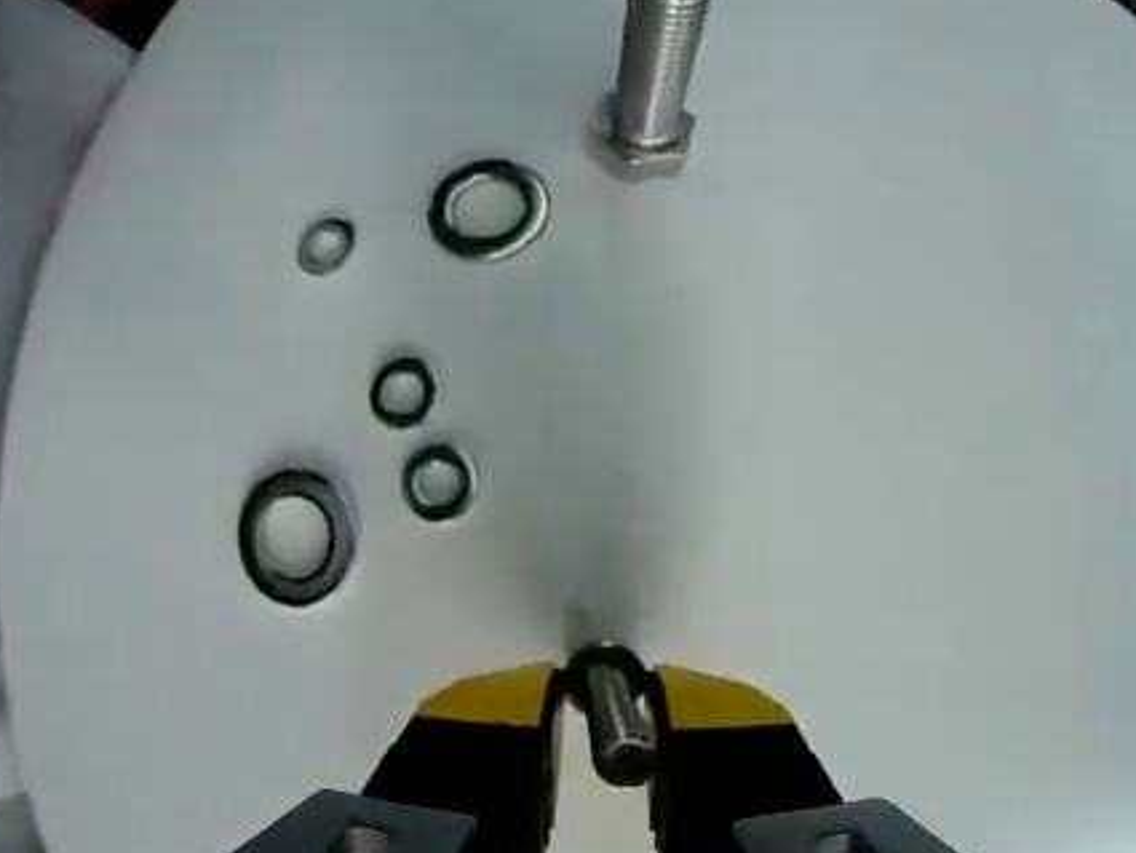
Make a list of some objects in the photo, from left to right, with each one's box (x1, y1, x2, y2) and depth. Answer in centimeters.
- metal ring washer: [238, 468, 356, 607], 13.4 cm
- metal ring washer: [428, 158, 551, 262], 15.5 cm

